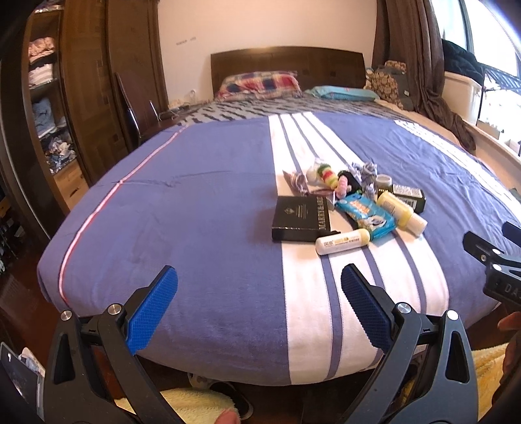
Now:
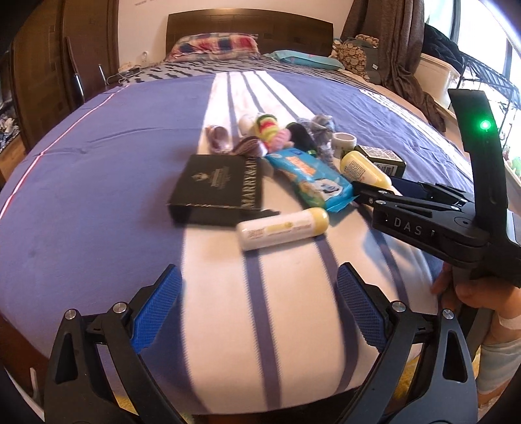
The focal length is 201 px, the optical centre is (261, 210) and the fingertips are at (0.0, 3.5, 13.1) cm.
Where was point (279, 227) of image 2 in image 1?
[341, 240]
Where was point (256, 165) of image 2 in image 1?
[323, 203]
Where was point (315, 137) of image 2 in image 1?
[362, 180]
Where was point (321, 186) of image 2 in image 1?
[371, 221]
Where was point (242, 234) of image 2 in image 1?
[321, 244]
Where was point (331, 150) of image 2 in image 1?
[374, 190]
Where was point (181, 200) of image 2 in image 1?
[279, 225]
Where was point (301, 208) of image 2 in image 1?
[352, 229]
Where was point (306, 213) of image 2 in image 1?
[356, 232]
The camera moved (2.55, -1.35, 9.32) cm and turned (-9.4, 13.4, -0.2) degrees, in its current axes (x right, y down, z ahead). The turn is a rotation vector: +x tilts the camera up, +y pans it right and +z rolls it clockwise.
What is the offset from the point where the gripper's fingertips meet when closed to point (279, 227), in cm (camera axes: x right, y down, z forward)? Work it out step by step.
In image 1: (341, 240)
Lens distortion: too large to triangulate
Estimated depth: about 13.0 cm
Right of the camera = (x - centre x) * depth / focal length = (279 - 261) * 13.0 / 201 = 1.2 cm
Down from the camera = (y - centre y) * depth / focal length = (227 - 210) * 13.0 / 201 = 1.1 cm
From the fingertips = (right, down, depth) - fingertips = (1.2, 1.1, 13.0) - (0.0, 3.5, 13.1) = (1.2, -2.4, -0.1) cm
Between the fingers? no
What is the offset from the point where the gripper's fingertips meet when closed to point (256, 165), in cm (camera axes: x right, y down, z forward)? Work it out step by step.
In image 1: (323, 203)
Lens distortion: too large to triangulate
Estimated depth: about 17.2 cm
Right of the camera = (x - centre x) * depth / focal length = (256 - 261) * 17.2 / 201 = -0.4 cm
Down from the camera = (y - centre y) * depth / focal length = (165 - 210) * 17.2 / 201 = -3.9 cm
From the fingertips = (right, down, depth) - fingertips = (-0.4, -3.9, 17.2) - (0.0, 3.5, 13.1) = (-0.4, -7.4, 4.1) cm
Between the fingers? no
